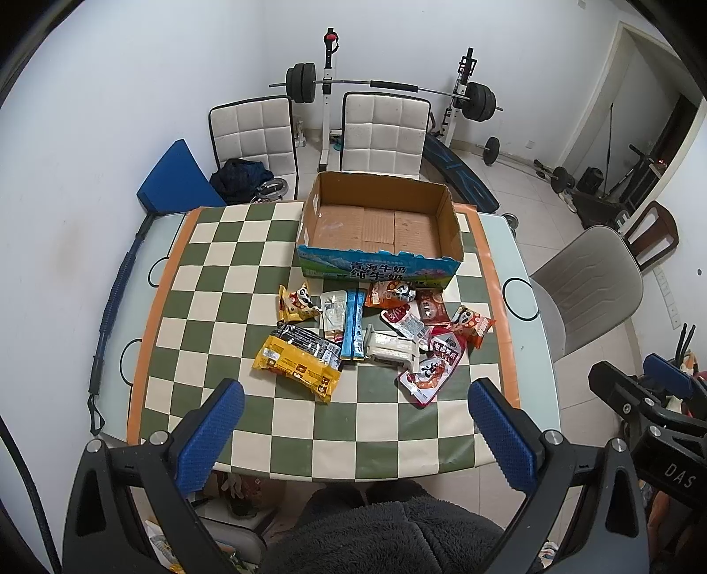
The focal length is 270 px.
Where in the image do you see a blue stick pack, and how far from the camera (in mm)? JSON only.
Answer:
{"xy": [352, 329], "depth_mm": 535}

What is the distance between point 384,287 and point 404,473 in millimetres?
392

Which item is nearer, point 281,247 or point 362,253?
point 362,253

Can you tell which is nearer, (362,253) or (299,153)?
(362,253)

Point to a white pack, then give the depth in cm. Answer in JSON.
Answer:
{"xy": [393, 348], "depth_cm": 51.8}

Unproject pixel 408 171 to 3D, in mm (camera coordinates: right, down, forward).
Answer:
(274, -658, 1274)

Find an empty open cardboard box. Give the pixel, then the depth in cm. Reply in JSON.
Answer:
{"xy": [379, 230], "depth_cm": 68.9}

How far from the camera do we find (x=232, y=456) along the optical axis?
42.4 centimetres

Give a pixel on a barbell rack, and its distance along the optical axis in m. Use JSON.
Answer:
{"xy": [326, 110], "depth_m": 1.739}

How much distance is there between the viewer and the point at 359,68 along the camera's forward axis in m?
1.558

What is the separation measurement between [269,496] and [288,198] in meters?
1.356

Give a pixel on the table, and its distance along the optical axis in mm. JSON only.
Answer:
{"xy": [207, 282], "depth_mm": 601}

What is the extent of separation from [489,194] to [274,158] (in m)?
1.529

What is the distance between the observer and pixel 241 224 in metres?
0.694

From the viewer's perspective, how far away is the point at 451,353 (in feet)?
1.766

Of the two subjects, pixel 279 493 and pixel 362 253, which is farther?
pixel 279 493

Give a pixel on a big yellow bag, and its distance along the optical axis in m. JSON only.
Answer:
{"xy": [298, 366], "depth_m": 0.484}

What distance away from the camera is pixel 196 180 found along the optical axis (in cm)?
86.1

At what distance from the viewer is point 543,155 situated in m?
2.109

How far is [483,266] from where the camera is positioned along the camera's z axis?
0.664m

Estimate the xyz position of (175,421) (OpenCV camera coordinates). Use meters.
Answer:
(-0.384, 0.262, 0.440)

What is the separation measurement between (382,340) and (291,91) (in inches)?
71.17

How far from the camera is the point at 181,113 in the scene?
0.719 m
